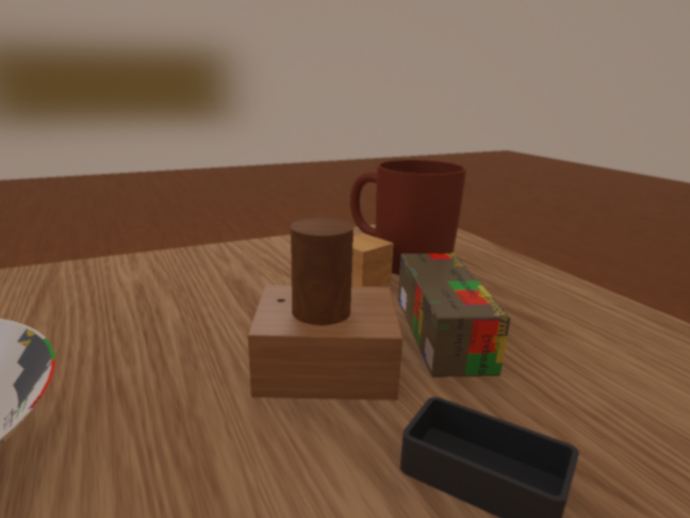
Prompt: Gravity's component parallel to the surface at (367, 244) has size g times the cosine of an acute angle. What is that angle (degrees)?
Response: 89 deg

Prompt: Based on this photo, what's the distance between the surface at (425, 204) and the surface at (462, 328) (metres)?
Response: 0.161 metres

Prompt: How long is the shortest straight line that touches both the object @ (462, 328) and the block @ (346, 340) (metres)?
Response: 0.020 metres

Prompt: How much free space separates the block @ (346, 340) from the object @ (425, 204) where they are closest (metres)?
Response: 0.119 metres

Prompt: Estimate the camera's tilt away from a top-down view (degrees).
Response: 70 deg

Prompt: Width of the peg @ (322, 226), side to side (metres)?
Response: 0.034 metres

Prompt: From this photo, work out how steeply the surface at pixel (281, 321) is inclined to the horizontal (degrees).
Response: 0 deg

